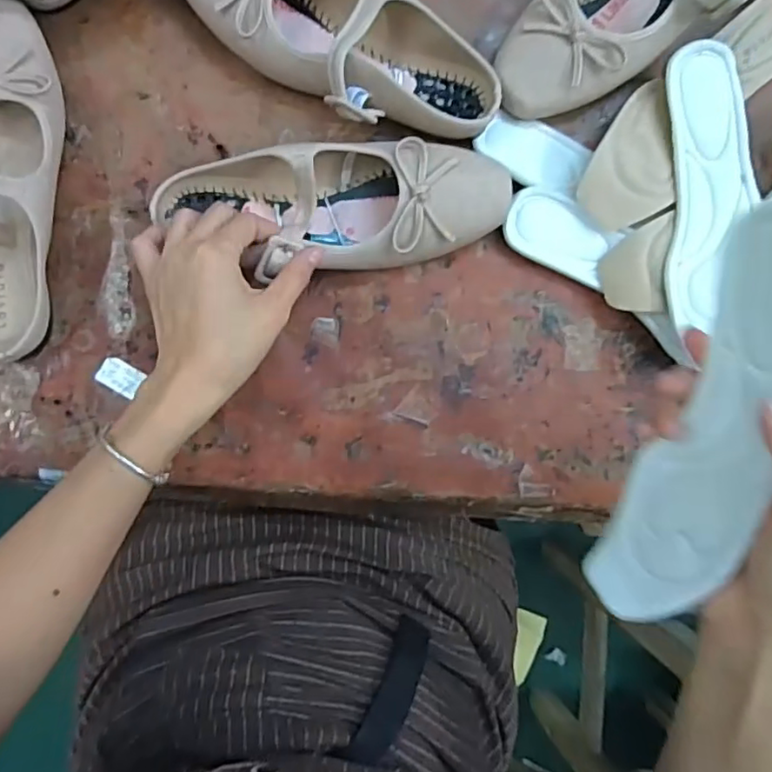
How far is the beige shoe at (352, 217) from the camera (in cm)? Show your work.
Opposite edges: (151, 222), (510, 183)
Real size across the line of sight ~ 24.9 cm
Size in pixels = sqrt((510 - 151)**2 + (222 - 183)**2) = 361 px
Focal length ~ 590 px
Depth = focal length * real size / size in pixels = 590 * 24.9 / 361 = 40.7 cm
